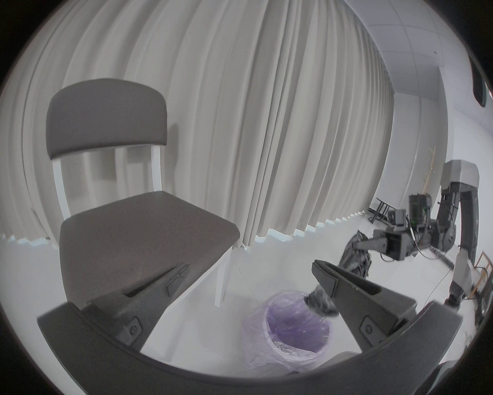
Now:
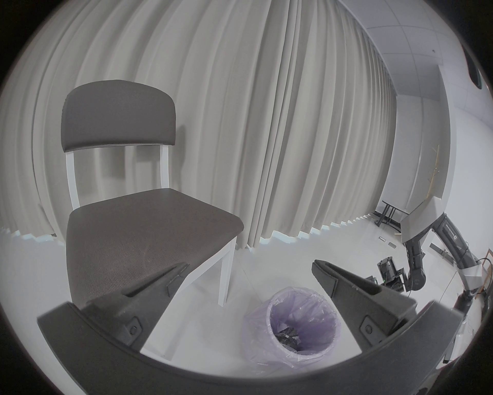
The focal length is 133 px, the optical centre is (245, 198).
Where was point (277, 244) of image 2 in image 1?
[273, 242]
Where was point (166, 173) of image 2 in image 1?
[158, 175]
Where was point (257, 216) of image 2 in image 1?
[253, 215]
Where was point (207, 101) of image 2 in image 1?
[201, 97]
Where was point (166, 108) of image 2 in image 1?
[156, 105]
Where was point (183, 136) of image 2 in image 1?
[175, 135]
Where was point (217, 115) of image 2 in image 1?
[211, 111]
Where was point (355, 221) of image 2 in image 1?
[349, 218]
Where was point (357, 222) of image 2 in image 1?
[352, 218]
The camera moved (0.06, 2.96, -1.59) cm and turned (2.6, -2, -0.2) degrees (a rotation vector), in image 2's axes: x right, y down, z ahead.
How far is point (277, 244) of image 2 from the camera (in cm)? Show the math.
In image 1: (273, 242)
Lens distortion: small
Corrected for the turn = (273, 242) rotated by (-2.6, 2, 0.2) degrees = (278, 249)
Parallax in y = 249 - 244 = 5 px, too small to triangulate
Estimated depth ≈ 98.1 cm
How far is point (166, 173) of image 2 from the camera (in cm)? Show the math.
In image 1: (158, 175)
Lens distortion: too large to triangulate
Estimated depth ≈ 47.9 cm
